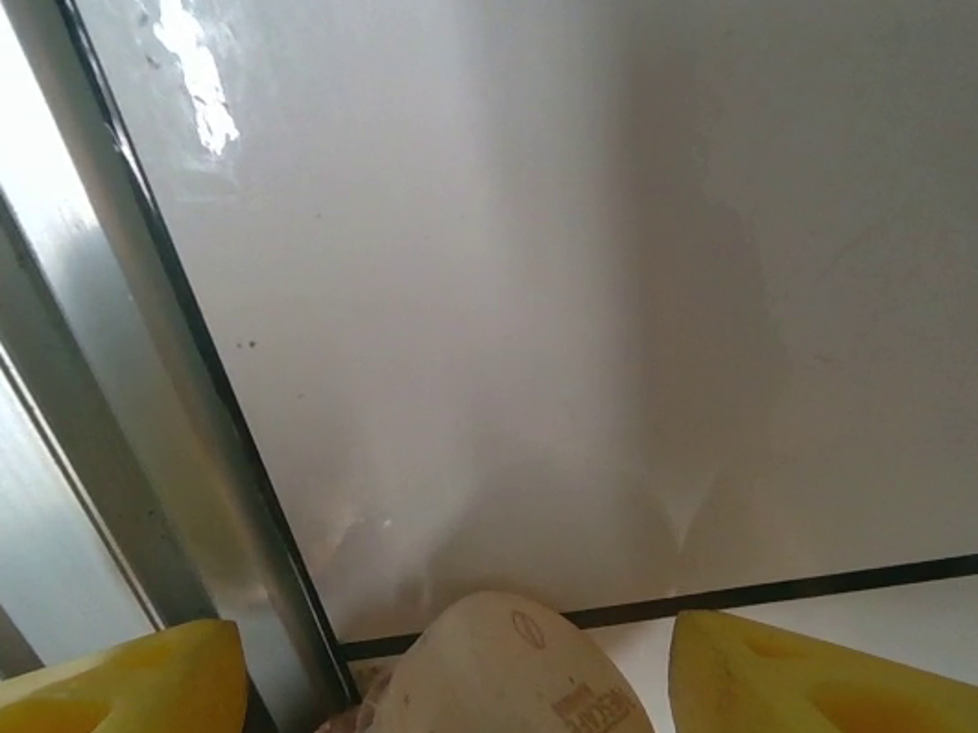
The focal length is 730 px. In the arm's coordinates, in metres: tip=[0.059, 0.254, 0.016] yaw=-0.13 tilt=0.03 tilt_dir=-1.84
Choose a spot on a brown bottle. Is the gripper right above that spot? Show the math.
Brown bottle: pixel (521, 728)
Spot straight below the gripper: (454, 653)
Offset right in the picture ≈ 0.007 m
Offset up in the picture ≈ 0.004 m
Picture right, in the arm's axes = (cos(yaw), sin(yaw)) = (cos(-0.13), sin(-0.13)) = (0.992, -0.130)
Picture up, in the arm's axes = (-sin(yaw), cos(yaw)) = (0.130, 0.992)
Move = offset right · picture right + offset up · picture up = 0.007 · (0.992, -0.130) + 0.004 · (0.130, 0.992) = (0.007, 0.003) m
New position = tip + move = (0.059, 0.254) + (0.007, 0.003) = (0.066, 0.257) m
Length of the move = √(0.007² + 0.003²) = 0.008 m
Lined up (within 0.02 m)? 0.008 < 0.02, so yes
